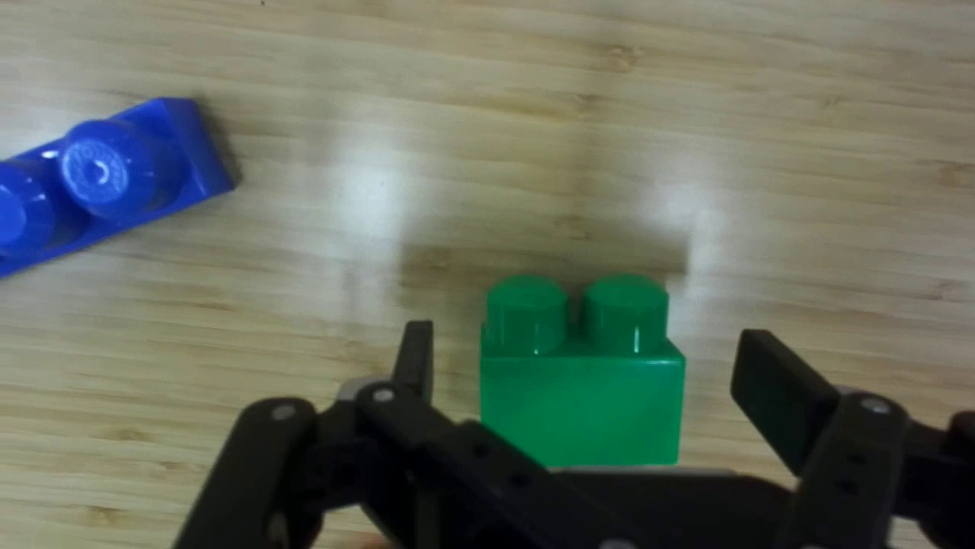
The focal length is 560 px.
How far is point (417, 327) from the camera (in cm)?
15.0
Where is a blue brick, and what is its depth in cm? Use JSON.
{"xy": [122, 171], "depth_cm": 15.4}
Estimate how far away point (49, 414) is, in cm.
21.9
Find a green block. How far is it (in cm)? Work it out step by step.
Position in the image: (583, 412)
Edge pixels: (479, 371), (684, 370)
Span in the image = sqrt((684 - 479)^2 + (371 - 370)^2) = 205 px
Physical span ≈ 6.6 cm
Depth = focal length * physical span / span in the image = 560 * 6.6 / 205 = 18.0 cm
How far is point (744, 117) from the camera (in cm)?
19.5
